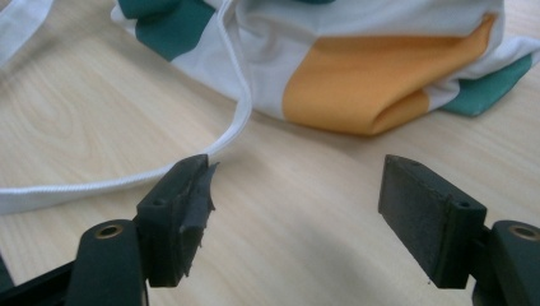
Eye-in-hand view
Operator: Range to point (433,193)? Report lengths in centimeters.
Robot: Roughly 7.3 cm.
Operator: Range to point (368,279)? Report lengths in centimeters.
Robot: Roughly 13.5 cm.
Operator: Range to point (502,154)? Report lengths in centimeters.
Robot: Roughly 16.3 cm.
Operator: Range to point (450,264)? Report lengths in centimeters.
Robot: Roughly 6.8 cm.
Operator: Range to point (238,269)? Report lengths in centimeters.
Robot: Roughly 14.1 cm.
